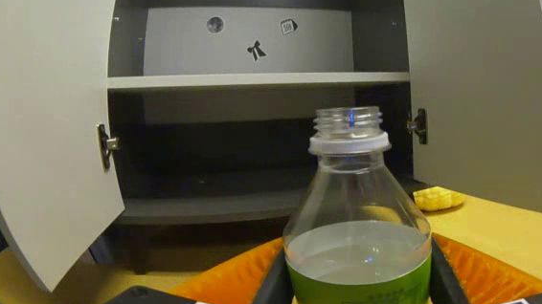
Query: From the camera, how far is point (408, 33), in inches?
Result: 16.9 inches
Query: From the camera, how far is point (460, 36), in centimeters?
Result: 31.7 centimeters
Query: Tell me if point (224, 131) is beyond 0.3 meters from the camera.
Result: yes
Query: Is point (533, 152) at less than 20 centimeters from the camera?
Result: no
